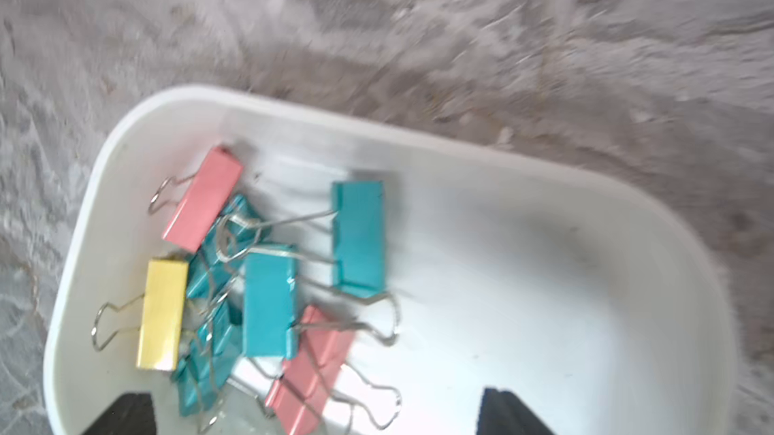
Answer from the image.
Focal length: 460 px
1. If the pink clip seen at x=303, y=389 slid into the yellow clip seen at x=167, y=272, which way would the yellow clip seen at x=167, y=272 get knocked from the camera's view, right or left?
left
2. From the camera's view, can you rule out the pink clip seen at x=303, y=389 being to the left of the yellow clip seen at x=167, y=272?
yes
